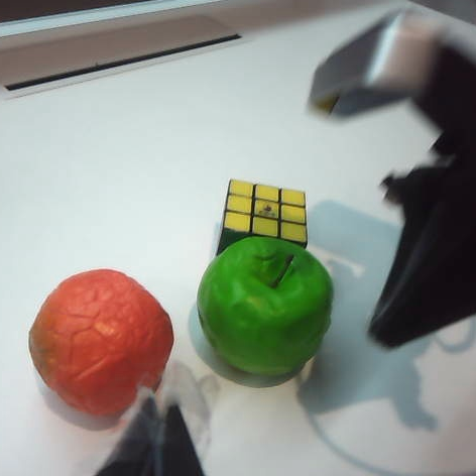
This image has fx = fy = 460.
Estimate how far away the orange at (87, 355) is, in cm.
22.0
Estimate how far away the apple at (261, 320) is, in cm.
26.5
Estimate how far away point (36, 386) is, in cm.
26.3
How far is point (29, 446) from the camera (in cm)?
24.0
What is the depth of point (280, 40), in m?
0.715
